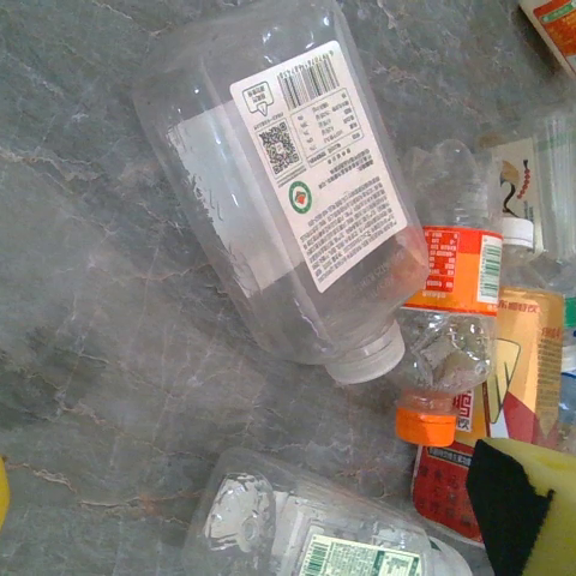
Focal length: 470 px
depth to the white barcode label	7.6 inches
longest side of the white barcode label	3.3 inches
